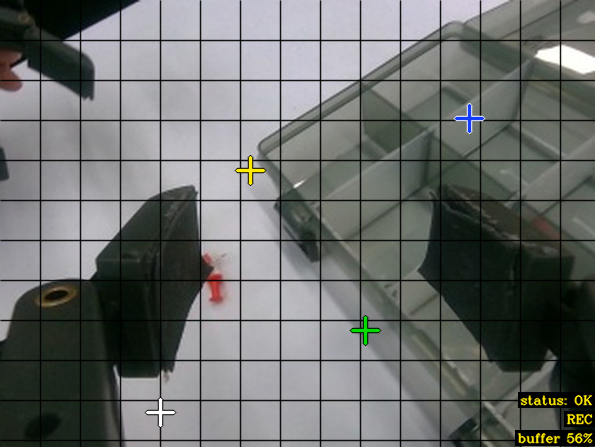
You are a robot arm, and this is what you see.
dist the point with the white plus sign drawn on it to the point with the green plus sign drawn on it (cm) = 10.0
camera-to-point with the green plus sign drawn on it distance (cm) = 18.2
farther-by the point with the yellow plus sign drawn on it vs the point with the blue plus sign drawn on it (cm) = 5.4
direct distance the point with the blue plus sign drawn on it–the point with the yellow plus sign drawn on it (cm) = 12.4
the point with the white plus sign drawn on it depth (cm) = 18.1
